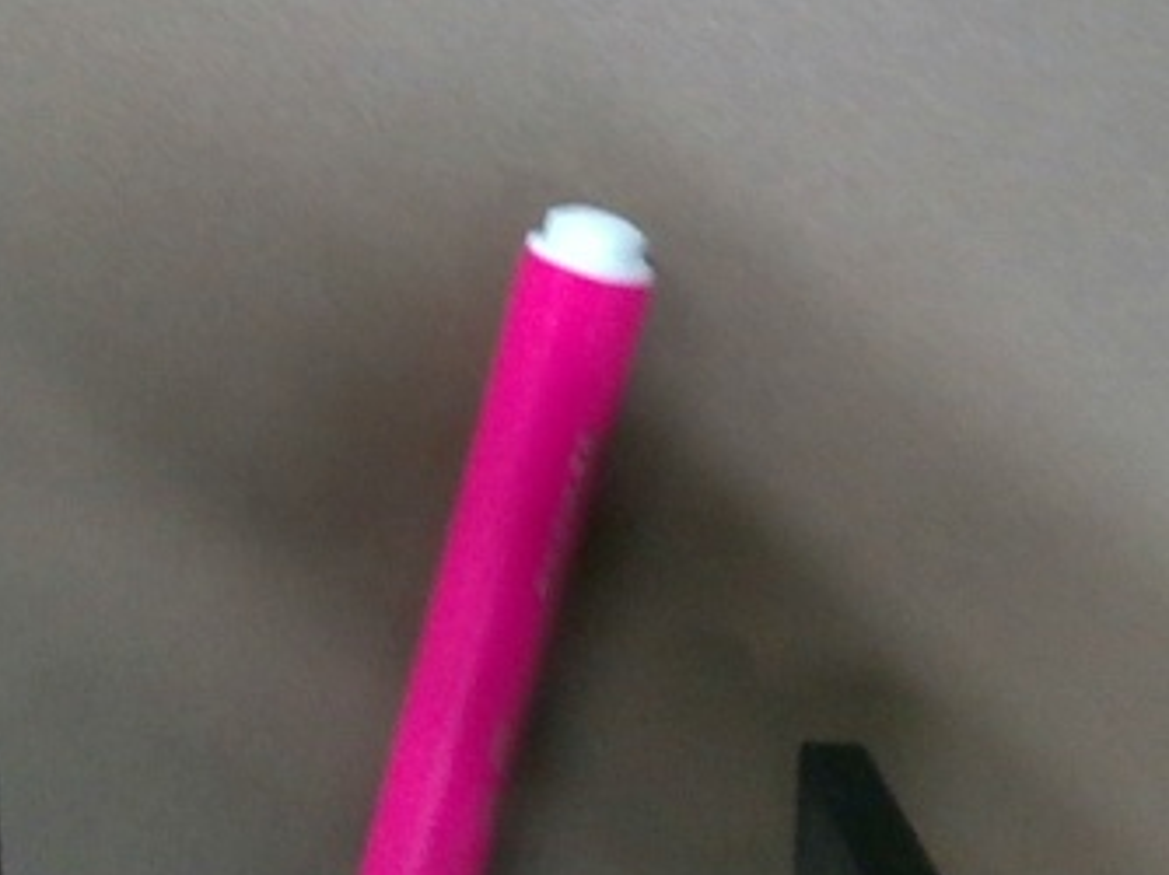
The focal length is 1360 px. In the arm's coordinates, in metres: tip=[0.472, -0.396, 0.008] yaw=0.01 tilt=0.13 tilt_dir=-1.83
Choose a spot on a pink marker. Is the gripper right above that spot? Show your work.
Pink marker: at (512, 635)
Where the gripper would land: (406, 746)
Offset right in the picture ≈ 0.014 m
Offset up in the picture ≈ 0.016 m
Picture right, in the arm's axes = (cos(yaw), sin(yaw)) = (cos(0.01), sin(0.01)) = (1.000, 0.010)
Picture up, in the arm's axes = (-sin(yaw), cos(yaw)) = (-0.010, 1.000)
Move = offset right * picture right + offset up * picture up = 0.014 * (1.000, 0.010) + 0.016 * (-0.010, 1.000) = (0.014, 0.016) m
Target = tip + move = (0.472, -0.396) + (0.014, 0.016) = (0.486, -0.380) m
Distance to move = sqrt(0.014^2 + 0.016^2) = 0.021 m
Lined up (within 0.02 m)? 0.021 >= 0.02, so no
